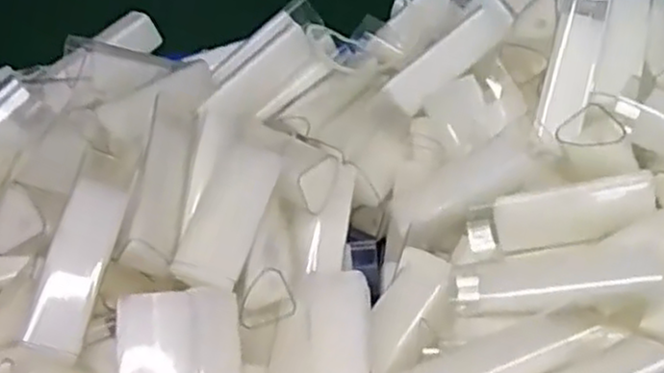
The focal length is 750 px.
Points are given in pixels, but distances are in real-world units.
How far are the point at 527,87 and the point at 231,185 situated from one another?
0.427 feet

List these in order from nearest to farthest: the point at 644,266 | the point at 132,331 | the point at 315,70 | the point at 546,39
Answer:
the point at 132,331 < the point at 644,266 < the point at 546,39 < the point at 315,70

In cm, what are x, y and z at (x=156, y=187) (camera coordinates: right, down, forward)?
(-6.0, 0.0, 25.5)

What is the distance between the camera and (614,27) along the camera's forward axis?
297mm

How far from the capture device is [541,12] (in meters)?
0.297

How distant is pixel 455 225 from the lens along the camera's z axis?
0.283 meters

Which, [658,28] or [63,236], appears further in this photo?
[658,28]

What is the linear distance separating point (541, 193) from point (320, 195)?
80 mm

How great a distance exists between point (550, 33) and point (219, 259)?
6.18 inches

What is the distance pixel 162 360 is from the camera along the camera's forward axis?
8.32 inches

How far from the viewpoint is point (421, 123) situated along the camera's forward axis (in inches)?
12.30

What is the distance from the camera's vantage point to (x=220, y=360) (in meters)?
0.224

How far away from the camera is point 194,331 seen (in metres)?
0.219

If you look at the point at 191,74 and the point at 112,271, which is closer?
the point at 112,271

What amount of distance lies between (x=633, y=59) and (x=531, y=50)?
39 mm

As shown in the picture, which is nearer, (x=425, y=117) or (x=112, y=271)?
(x=112, y=271)

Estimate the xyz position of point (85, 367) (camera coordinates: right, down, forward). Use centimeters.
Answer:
(-7.5, 5.5, 22.7)

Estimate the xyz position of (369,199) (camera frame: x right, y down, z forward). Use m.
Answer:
(0.015, 0.005, 0.300)

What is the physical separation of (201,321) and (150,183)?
2.22 inches

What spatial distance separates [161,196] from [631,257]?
15.8 cm

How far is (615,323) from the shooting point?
0.247 metres

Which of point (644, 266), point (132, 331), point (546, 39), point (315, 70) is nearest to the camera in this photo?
point (132, 331)

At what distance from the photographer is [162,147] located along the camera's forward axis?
0.263 m
